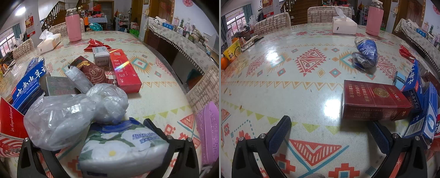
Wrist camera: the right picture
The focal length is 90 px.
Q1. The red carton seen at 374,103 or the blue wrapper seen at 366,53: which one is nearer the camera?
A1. red carton

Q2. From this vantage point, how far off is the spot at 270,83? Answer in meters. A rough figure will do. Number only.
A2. 0.15

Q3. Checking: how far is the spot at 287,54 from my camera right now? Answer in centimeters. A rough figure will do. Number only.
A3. 21

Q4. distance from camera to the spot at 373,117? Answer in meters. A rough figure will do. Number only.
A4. 0.09

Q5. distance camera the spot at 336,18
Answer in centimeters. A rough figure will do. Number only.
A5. 28

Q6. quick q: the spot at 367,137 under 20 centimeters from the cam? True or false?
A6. true

